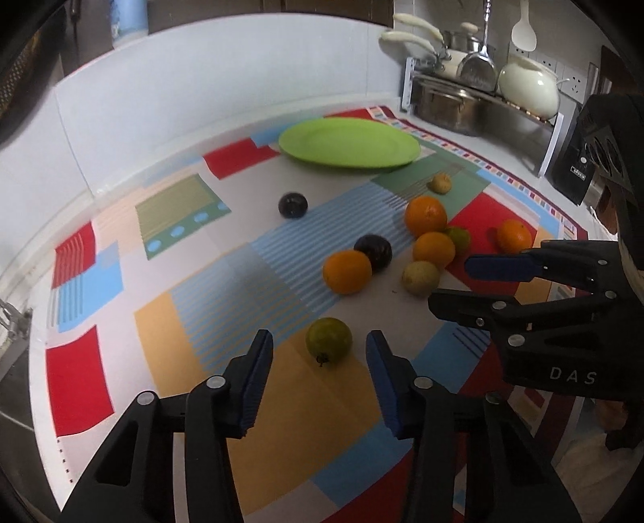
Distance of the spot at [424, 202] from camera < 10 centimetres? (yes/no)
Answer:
No.
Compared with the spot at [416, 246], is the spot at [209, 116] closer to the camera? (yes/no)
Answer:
No.
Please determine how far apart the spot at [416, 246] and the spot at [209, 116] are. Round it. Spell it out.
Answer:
Thirty-six centimetres.
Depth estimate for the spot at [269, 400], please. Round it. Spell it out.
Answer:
Thirteen centimetres.
